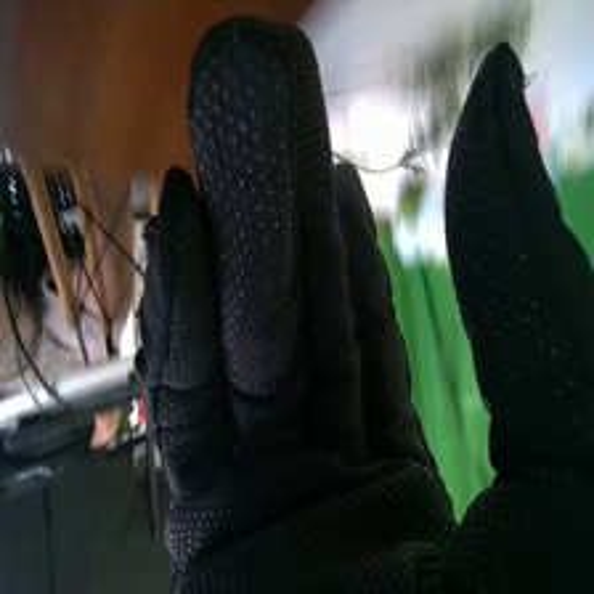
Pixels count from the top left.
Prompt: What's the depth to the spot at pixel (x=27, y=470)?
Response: Along the camera's viewing axis, the spot at pixel (x=27, y=470) is 599 mm out.

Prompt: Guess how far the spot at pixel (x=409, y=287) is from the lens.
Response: Relative to the camera, the spot at pixel (x=409, y=287) sits at a depth of 1416 mm.

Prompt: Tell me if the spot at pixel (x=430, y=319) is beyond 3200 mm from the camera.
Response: no

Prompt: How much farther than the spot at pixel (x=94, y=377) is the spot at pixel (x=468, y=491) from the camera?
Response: The additional distance from the camera to the spot at pixel (x=468, y=491), beyond the spot at pixel (x=94, y=377), is 674 mm.

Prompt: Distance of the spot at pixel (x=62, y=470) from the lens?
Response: The distance between the lens and the spot at pixel (x=62, y=470) is 629 mm.

